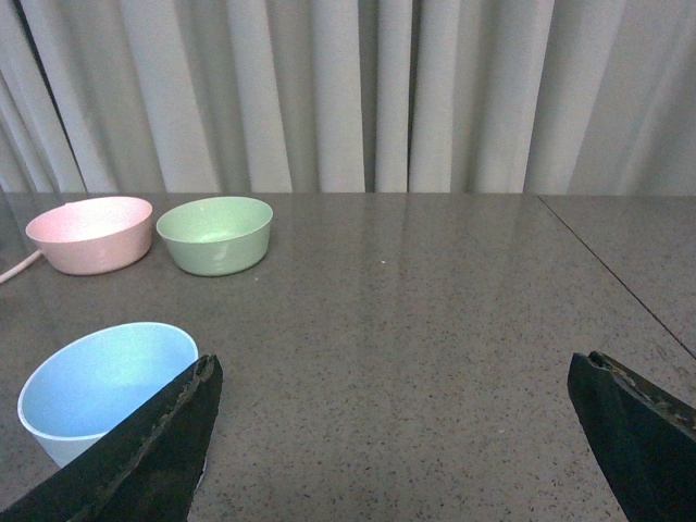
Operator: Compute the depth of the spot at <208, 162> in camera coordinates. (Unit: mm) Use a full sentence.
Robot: From where the picture was taken, the spot at <208, 162> is about 642 millimetres away.
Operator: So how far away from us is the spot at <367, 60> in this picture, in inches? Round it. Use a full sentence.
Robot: Looking through the camera, the spot at <367, 60> is about 23 inches away.
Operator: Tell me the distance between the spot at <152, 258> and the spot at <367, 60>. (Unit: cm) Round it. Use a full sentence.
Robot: The spot at <152, 258> and the spot at <367, 60> sit about 37 centimetres from each other.
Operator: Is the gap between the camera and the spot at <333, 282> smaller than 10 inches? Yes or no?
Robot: no
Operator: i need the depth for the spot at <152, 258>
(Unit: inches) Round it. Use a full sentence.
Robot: The estimated depth of the spot at <152, 258> from the camera is 19 inches.
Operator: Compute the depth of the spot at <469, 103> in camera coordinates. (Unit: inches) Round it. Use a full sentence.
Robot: In camera coordinates, the spot at <469, 103> has a depth of 24 inches.
